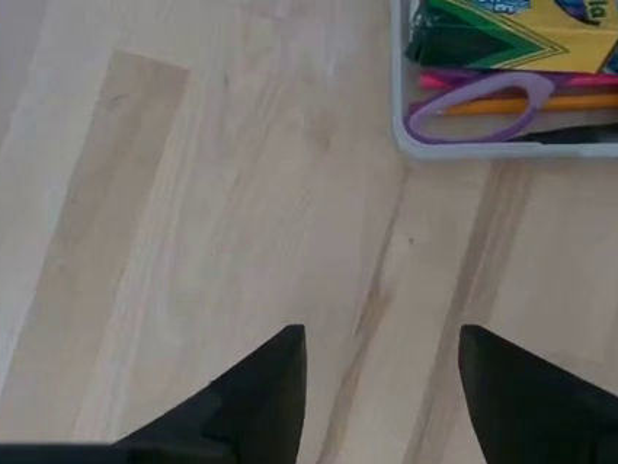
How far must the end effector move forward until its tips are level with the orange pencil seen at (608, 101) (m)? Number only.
0.186
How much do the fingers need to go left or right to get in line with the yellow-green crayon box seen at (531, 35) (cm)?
right by 8.4
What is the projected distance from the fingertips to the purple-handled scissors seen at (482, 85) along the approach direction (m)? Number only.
0.178
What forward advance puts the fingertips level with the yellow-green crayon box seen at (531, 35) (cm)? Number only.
16.4
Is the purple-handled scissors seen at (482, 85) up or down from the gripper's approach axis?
up
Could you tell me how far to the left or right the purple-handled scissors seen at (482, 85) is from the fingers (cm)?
right by 6.5
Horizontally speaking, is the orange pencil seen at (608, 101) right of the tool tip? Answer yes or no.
Yes.
